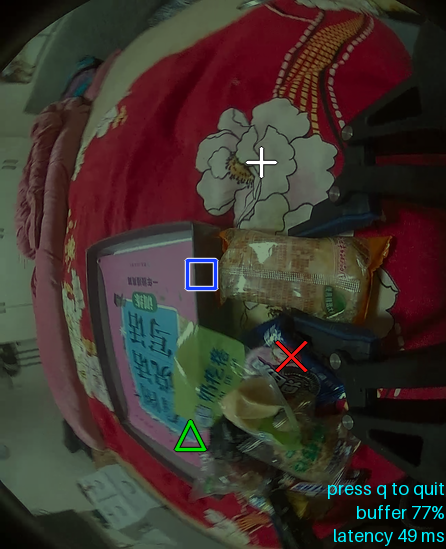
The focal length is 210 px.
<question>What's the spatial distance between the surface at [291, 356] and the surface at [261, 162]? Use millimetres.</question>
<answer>They're about 117 mm apart.</answer>
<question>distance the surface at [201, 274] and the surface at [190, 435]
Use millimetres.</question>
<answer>Straight line: 202 mm.</answer>
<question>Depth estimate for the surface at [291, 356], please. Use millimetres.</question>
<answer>About 105 mm from the camera.</answer>
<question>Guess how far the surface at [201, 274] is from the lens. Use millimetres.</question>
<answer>Estimated at 128 mm.</answer>
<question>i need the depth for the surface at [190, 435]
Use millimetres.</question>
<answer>Its depth is about 192 mm.</answer>
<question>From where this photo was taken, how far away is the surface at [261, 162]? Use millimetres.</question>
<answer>About 120 mm.</answer>
